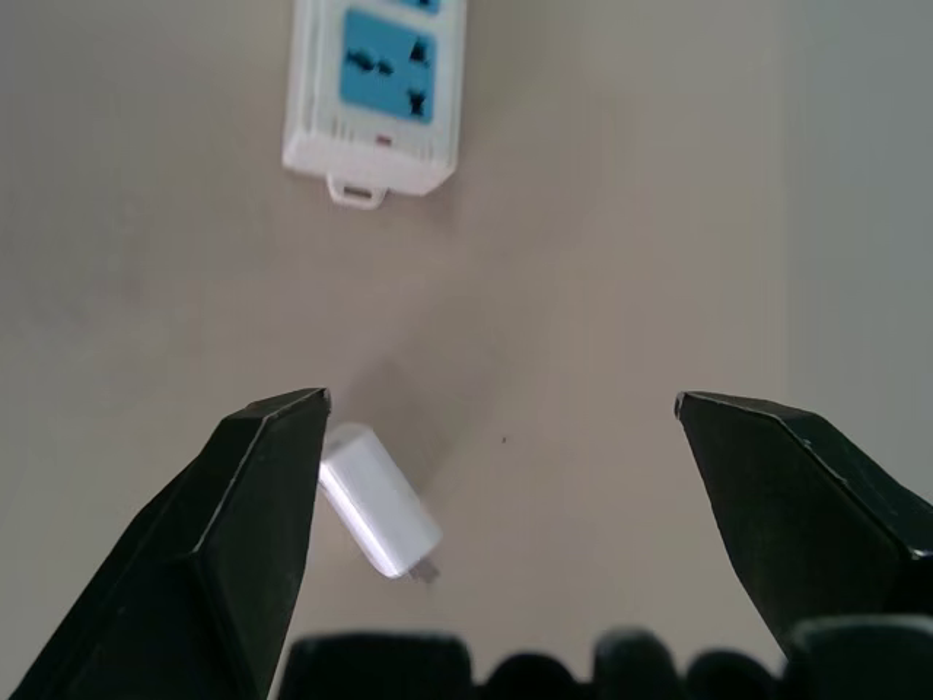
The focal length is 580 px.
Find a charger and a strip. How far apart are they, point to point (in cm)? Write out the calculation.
Charger: pixel (375, 500), depth ~ 18.3 cm
Strip: pixel (375, 89), depth ~ 18.2 cm
Gap across the image ~ 13.0 cm
Depth gap = 18.3 - 18.2 = 0.1 cm
Distance = sqrt(gap across the image**2 + depth gap**2) = sqrt(13.0**2 + 0.1**2) = 13.0 cm
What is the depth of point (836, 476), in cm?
6.7
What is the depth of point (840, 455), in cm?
7.0
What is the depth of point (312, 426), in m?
0.098
